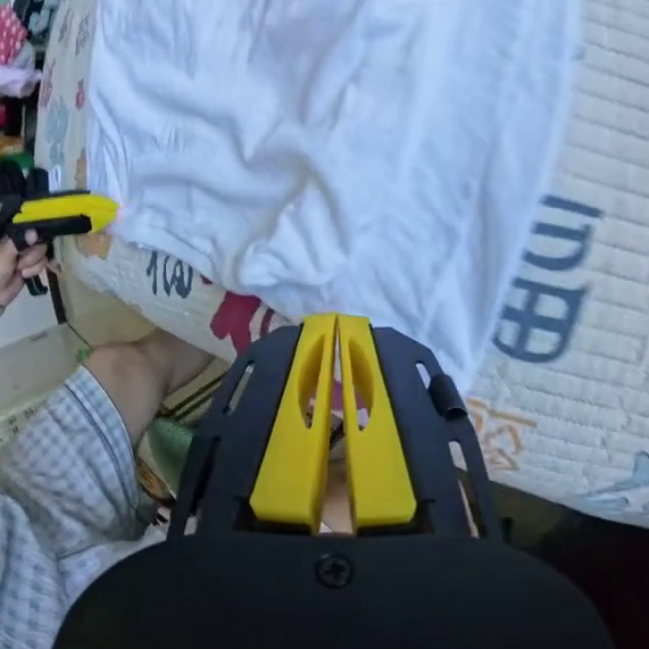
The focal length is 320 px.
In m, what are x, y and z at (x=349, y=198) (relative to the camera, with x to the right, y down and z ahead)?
(0.014, -0.072, 0.175)

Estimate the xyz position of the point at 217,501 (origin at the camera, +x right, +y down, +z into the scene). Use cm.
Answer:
(-2.3, 3.7, 5.9)

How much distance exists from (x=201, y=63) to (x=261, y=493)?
0.287 meters

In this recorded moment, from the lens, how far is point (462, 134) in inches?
5.13

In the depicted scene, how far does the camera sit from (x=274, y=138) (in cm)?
18.8

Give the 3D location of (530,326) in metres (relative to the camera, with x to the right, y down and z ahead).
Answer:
(0.108, 0.001, 0.148)

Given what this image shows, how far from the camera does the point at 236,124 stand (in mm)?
198

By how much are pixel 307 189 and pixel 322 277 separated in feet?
0.186

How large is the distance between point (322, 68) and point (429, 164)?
0.287 feet

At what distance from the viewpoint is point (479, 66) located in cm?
11.1

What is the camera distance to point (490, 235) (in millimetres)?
142

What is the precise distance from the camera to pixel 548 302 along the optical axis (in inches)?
5.49

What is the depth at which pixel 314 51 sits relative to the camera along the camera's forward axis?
0.492ft

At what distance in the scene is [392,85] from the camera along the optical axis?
0.136 metres

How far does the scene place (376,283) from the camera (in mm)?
187

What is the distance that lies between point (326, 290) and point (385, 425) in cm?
14.1

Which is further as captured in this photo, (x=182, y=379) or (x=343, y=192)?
(x=182, y=379)

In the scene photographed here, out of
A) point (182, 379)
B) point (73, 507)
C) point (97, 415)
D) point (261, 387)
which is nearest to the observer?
point (261, 387)

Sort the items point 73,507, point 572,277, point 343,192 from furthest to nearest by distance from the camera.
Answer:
point 73,507
point 343,192
point 572,277

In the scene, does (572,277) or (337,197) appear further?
(337,197)

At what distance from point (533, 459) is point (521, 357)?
7.5cm
